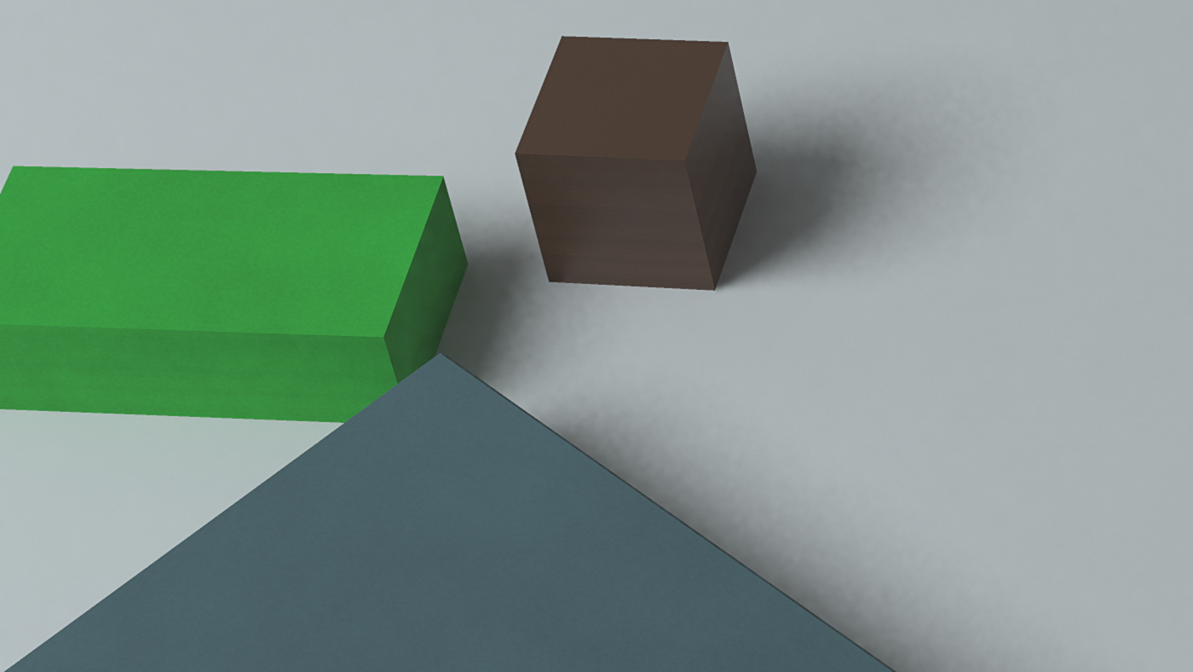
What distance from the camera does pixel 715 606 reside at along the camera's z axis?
81.1 cm

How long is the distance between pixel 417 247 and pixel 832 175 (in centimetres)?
8.3

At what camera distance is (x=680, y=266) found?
0.900 metres

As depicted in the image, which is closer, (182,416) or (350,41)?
(182,416)

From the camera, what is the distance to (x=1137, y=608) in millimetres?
825

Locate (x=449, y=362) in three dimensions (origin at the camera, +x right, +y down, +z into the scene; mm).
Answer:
(-26, 5, 866)

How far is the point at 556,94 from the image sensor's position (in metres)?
0.900

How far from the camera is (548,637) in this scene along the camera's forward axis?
0.813 m

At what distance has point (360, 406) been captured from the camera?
35.05 inches

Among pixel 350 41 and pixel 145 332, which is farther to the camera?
pixel 350 41

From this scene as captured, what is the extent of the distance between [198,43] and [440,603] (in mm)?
199

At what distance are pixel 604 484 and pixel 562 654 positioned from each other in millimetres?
39

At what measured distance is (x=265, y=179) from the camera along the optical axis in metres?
0.913

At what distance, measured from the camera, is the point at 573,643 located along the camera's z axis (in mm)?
811

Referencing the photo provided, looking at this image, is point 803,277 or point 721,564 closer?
point 721,564

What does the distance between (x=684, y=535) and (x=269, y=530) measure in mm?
75

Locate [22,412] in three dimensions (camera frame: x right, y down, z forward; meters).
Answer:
(-0.108, 0.014, 0.913)
